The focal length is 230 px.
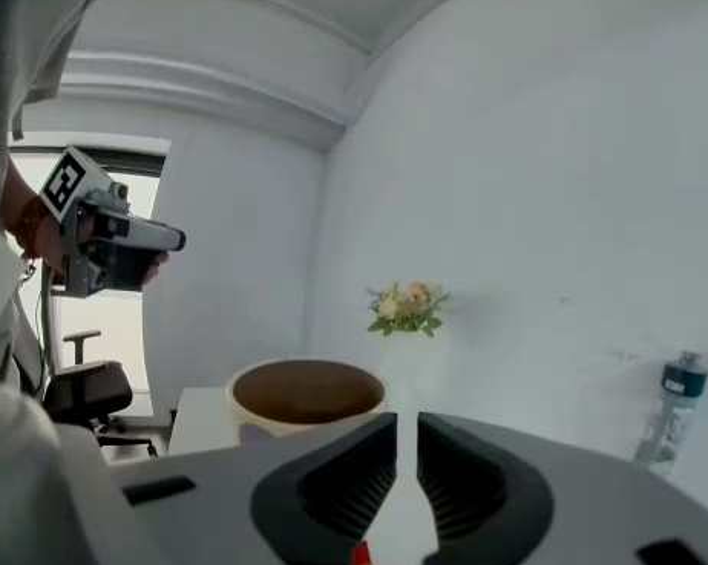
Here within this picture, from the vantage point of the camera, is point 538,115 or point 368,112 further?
point 368,112

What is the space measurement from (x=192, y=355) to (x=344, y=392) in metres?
1.52

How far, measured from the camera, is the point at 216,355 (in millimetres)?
1441

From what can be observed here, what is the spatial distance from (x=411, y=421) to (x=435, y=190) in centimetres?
64.1

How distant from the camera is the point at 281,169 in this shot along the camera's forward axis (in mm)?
1599

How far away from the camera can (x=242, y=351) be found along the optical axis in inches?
59.47

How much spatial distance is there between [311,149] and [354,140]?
21.73 inches

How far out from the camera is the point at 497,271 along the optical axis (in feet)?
1.45

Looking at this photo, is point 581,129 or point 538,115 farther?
point 538,115

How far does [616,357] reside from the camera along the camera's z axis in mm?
209

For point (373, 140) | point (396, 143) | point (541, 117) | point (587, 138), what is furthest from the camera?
point (373, 140)

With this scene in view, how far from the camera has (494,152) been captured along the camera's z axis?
0.47m

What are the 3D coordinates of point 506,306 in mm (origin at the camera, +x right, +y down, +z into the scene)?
(317, 49, 414)

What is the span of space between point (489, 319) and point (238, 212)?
1.60m

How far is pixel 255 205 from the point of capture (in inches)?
60.59

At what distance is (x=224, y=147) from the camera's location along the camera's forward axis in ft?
4.64

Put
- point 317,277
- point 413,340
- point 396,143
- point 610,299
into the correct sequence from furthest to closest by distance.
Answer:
point 317,277 → point 396,143 → point 413,340 → point 610,299

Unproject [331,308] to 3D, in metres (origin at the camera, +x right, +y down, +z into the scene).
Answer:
(-0.119, 0.136, 1.233)

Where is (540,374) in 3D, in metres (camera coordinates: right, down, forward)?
(0.346, 0.174, 0.326)

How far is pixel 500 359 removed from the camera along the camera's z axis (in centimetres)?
40.8

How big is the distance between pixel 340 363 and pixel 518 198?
48.9 centimetres

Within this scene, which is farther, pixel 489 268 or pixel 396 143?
pixel 396 143

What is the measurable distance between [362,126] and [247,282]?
1191 millimetres
